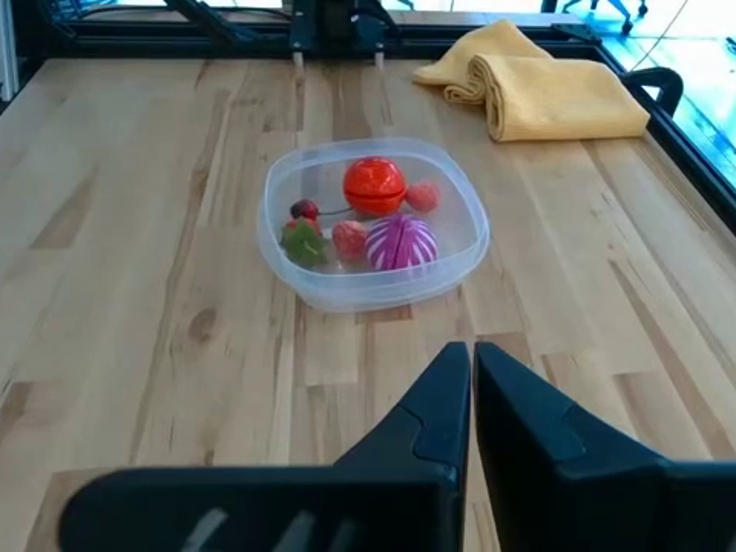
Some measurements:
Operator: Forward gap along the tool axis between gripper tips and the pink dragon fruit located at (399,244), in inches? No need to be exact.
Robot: 11 in from the fingertips.
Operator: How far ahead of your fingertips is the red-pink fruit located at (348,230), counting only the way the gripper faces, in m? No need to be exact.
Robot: Approx. 0.29 m.
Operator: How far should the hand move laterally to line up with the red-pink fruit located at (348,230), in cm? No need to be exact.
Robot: 7 cm to the left.
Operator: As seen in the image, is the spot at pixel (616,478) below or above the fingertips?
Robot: In the image, the spot at pixel (616,478) is below the fingertips.
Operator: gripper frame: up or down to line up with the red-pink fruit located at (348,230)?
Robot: In the tool frame, pointing straight at the red-pink fruit located at (348,230) requires the gripper to move down.
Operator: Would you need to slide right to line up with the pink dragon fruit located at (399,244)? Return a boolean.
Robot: False
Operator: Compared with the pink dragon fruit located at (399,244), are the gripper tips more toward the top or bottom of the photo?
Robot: The gripper tips are closer to the bottom edge than the pink dragon fruit located at (399,244).
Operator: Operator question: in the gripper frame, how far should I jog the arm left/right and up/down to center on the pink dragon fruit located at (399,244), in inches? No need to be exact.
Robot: It's 1 in to the left and 2 in down.
